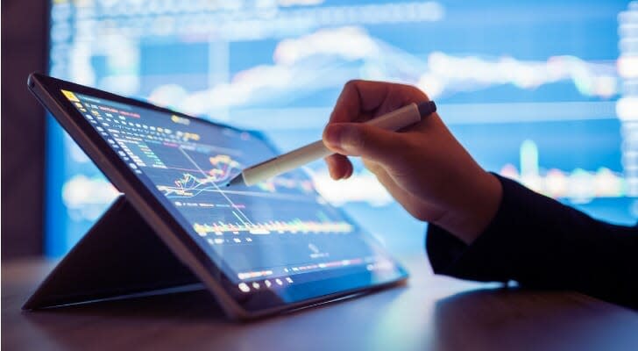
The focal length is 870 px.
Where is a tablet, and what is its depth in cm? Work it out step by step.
Position in the image: (216, 216)
Edges: (29, 79), (368, 290)
Size in the image = sqrt((368 - 29)^2 + (290 - 79)^2) = 399 px
Real size: about 23.2 cm
Distance from the camera = focal length * real size / size in the image = 870 * 23.2 / 399 = 50.6 cm
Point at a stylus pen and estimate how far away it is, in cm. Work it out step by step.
Position in the image: (321, 148)
Edges: (226, 185), (435, 104)
Size in the image = sqrt((435 - 226)^2 + (185 - 104)^2) = 224 px
Real size: about 14.0 cm
Distance from the camera = focal length * real size / size in the image = 870 * 14.0 / 224 = 54.4 cm
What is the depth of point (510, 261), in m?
0.57
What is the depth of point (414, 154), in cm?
53.0
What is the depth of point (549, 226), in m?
0.57
